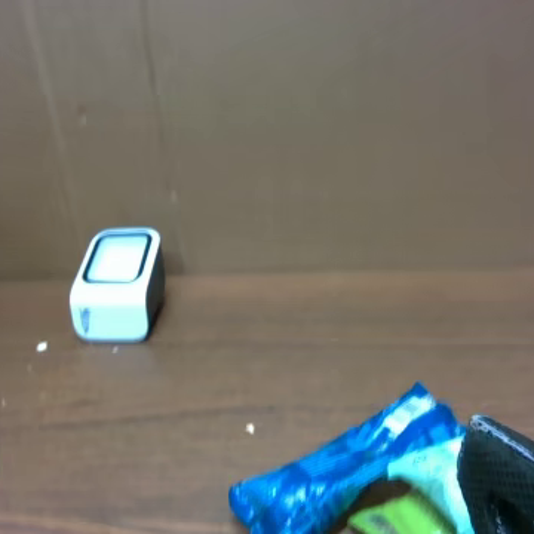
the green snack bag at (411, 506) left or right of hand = right
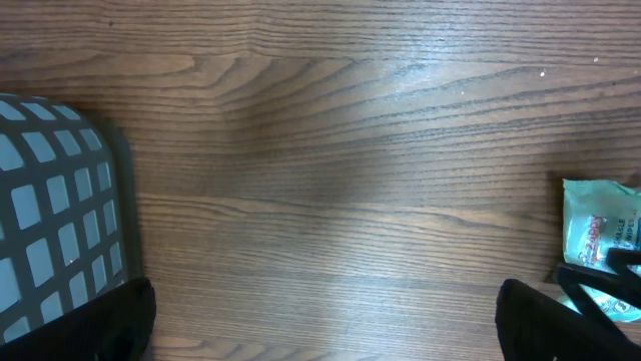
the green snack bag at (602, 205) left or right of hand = right
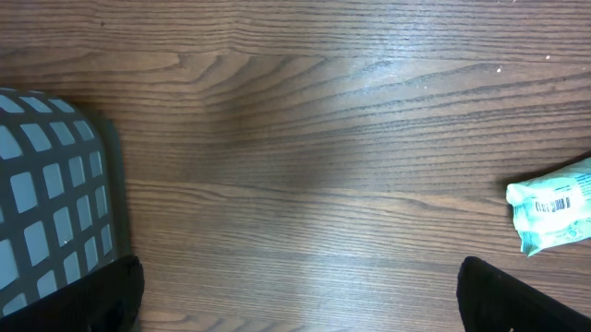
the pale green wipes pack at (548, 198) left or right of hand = right
